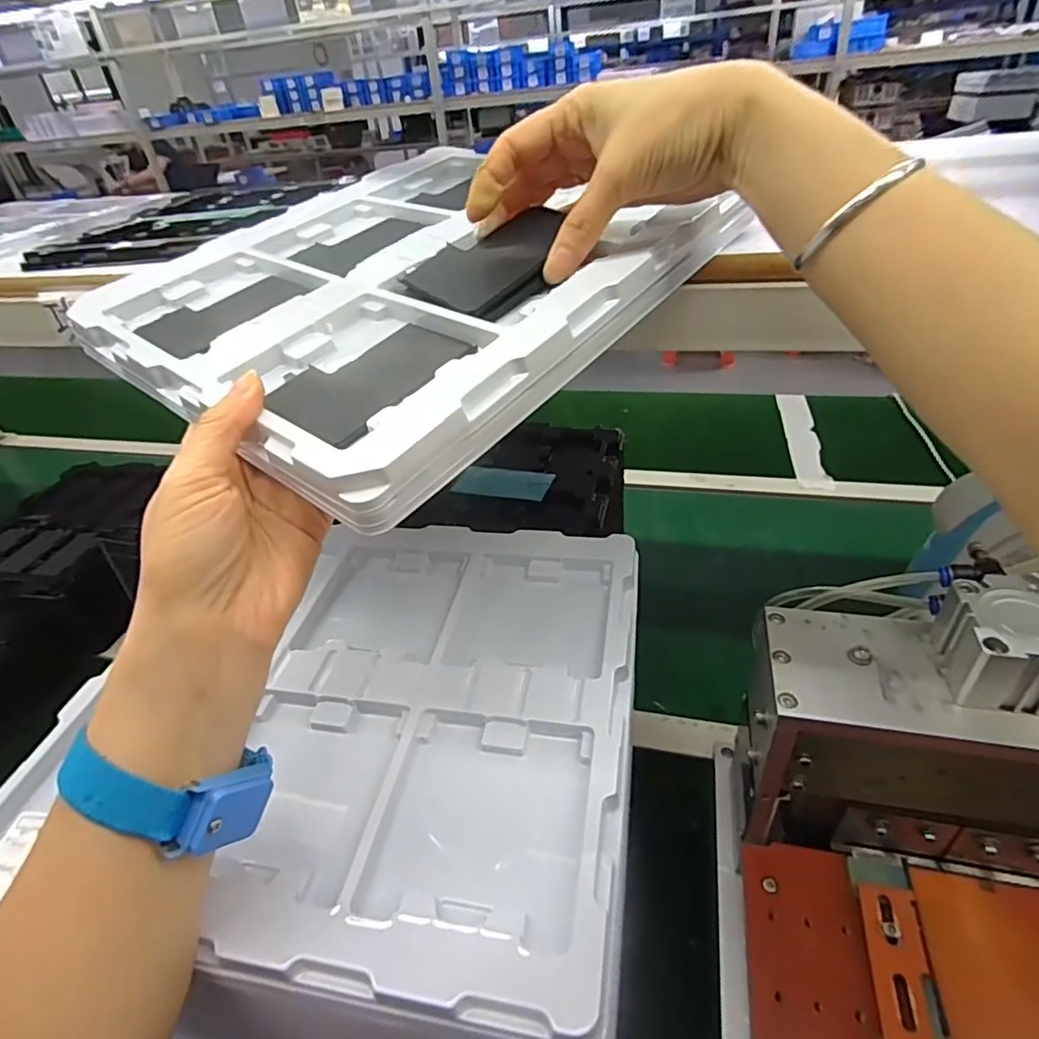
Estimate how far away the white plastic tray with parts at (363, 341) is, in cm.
34.5
